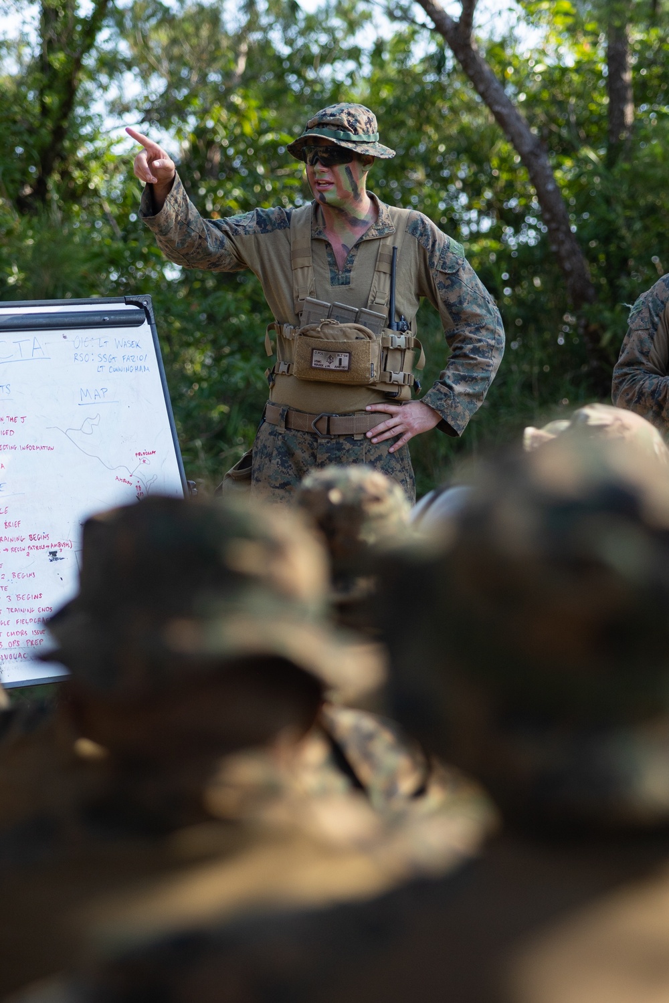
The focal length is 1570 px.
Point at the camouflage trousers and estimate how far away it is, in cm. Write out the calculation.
Location: (319, 453)
Endpoints: (253, 461), (409, 459)
Apparent size = sqrt((409 - 253)**2 + (461 - 459)**2) = 156 px
Real size ~ 37.5 cm
Depth = focal length * real size / apparent size = 1570 * 37.5 / 156 = 377.4 cm
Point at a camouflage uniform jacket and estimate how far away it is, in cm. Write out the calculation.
Location: (351, 288)
Endpoints: (144, 204), (502, 351)
Apparent size = sqrt((502 - 144)**2 + (351 - 204)**2) = 387 px
Real size ~ 94.3 cm
Depth = focal length * real size / apparent size = 1570 * 94.3 / 387 = 382.6 cm
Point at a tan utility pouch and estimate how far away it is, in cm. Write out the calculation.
Location: (336, 353)
Endpoints: (293, 348), (380, 358)
Apparent size = sqrt((380 - 293)**2 + (358 - 348)**2) = 88 px
Real size ~ 20.6 cm
Depth = focal length * real size / apparent size = 1570 * 20.6 / 88 = 367.5 cm
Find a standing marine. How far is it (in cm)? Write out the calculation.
Location: (338, 305)
Endpoints: (134, 130), (413, 497)
Apparent size = sqrt((413 - 134)**2 + (497 - 130)**2) = 461 px
Real size ~ 110.9 cm
Depth = focal length * real size / apparent size = 1570 * 110.9 / 461 = 377.7 cm
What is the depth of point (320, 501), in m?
2.021
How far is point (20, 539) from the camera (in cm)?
346.0
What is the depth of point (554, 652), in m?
1.718
